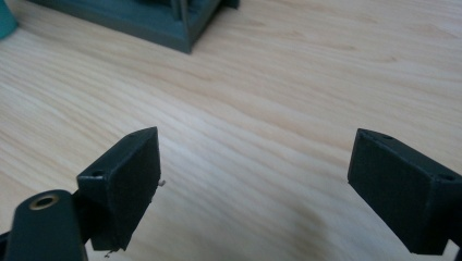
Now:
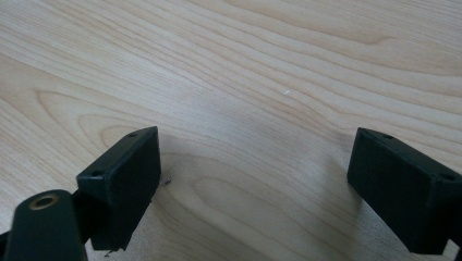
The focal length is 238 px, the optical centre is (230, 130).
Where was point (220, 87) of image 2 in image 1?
[237, 220]
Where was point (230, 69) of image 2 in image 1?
[247, 195]
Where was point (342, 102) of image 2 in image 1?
[373, 241]
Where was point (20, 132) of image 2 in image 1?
out of view
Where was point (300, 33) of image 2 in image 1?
[317, 149]
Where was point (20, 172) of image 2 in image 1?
out of view
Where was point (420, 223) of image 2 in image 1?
on the gripper
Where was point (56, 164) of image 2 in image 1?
out of view
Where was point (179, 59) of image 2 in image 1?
[192, 181]
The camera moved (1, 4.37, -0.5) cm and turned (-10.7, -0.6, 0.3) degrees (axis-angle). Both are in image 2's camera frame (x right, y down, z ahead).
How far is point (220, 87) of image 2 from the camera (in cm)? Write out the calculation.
Match in image 1: (237, 220)
Lens distortion: small
Corrected for the turn = (237, 220) rotated by (10.7, 0.6, -0.3) degrees = (239, 172)
Disparity in y = 172 − 87 = 85 px
Pixels from centre = 172 − 130 = 42 px
Depth = (focal length × move down − pixels from centre × move ahead) / disparity = (238 × 4.37 − 42 × (-0.5)) / 85 = (1040.06 − (-21)) / 85 = 1061.06 / 85 = 12.5 cm
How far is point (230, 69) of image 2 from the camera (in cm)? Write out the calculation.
Match in image 1: (247, 195)
Lens distortion: small
Corrected for the turn = (247, 195) rotated by (10.7, 0.6, -0.3) degrees = (249, 149)
Disparity in y = 149 − 69 = 80 px
Pixels from centre = 149 − 130 = 19 px
Depth = (focal length × move down − pixels from centre × move ahead) / disparity = (238 × 4.37 − 19 × (-0.5)) / 80 = (1040.06 − (-9.5)) / 80 = 1049.56 / 80 = 13.1 cm
